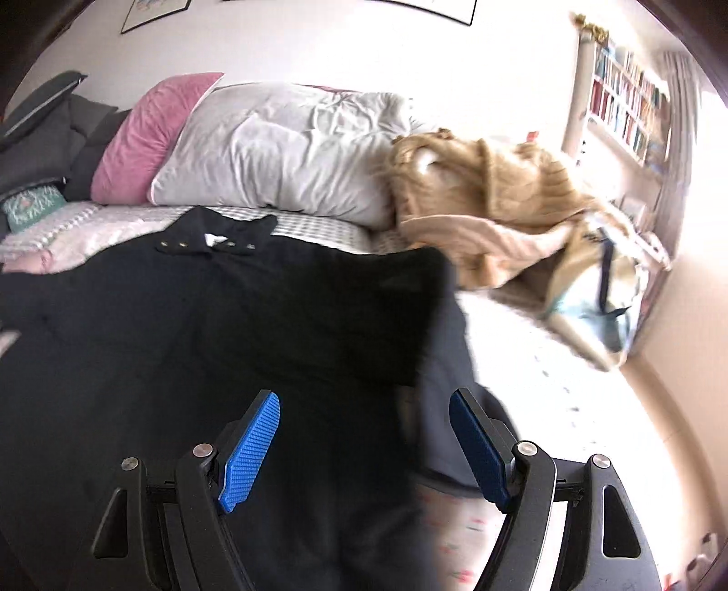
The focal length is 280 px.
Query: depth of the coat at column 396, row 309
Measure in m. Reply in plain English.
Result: 0.321 m or so.
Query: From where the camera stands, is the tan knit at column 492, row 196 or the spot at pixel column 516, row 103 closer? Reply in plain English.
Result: The tan knit at column 492, row 196 is closest.
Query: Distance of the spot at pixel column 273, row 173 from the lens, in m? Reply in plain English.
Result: Roughly 0.748 m from the viewpoint.
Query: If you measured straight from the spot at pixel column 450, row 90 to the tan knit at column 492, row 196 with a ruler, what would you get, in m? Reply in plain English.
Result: That's roughly 0.744 m.
